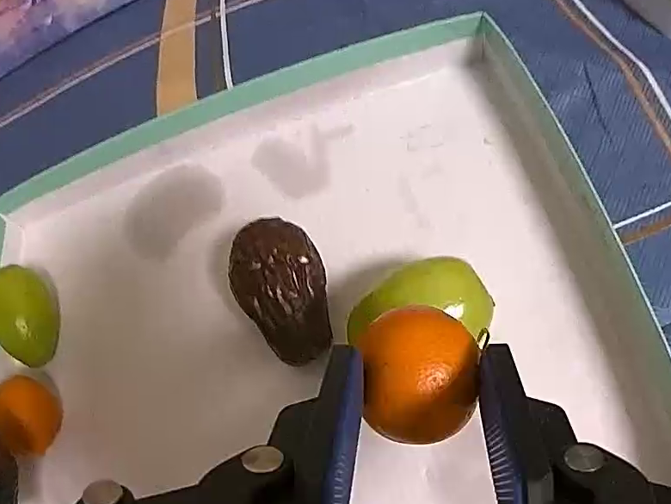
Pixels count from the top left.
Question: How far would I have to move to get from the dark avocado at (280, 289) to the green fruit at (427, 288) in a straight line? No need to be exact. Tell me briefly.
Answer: Around 5 cm.

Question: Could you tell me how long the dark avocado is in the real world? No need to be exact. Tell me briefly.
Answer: It comes to about 6 cm.

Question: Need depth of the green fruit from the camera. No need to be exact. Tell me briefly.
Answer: 17 cm.

